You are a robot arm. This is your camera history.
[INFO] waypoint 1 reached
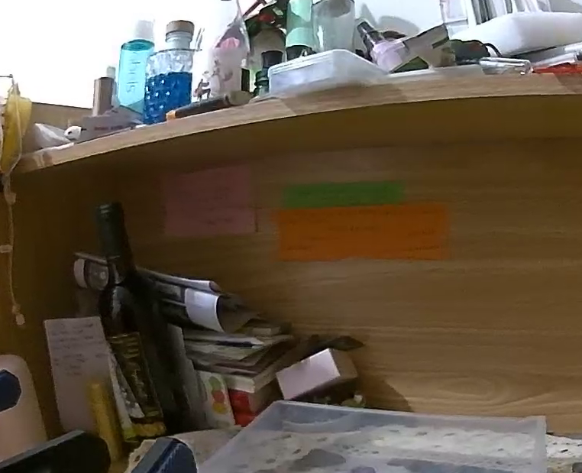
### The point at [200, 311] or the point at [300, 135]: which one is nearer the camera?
The point at [300, 135]

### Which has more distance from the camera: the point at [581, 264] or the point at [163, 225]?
The point at [163, 225]

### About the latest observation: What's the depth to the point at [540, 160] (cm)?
About 45 cm

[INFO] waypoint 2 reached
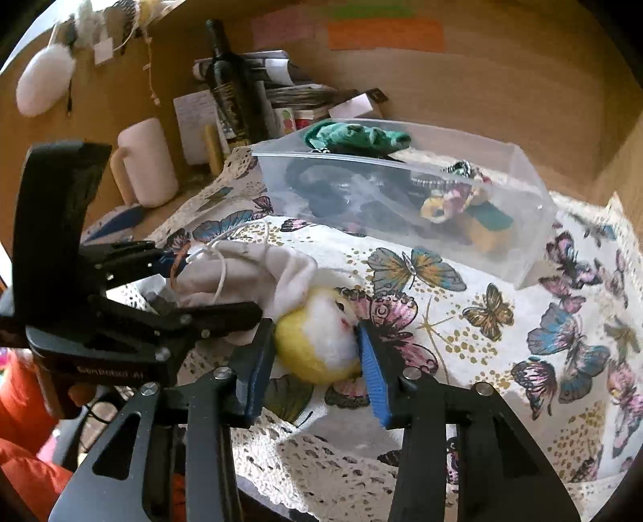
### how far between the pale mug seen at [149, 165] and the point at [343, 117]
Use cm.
About 33 cm

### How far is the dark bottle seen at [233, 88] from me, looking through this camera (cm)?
About 28 cm

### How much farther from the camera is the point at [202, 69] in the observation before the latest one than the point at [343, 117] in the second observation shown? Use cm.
5 cm

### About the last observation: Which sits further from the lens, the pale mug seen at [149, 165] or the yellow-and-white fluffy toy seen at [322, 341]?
The pale mug

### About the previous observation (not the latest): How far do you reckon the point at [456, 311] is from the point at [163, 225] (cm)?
About 42 cm

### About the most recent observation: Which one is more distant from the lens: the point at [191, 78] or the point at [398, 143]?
The point at [191, 78]

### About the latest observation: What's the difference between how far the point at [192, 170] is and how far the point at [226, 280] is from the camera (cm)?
About 30 cm

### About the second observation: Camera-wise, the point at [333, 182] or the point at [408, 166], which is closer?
The point at [408, 166]

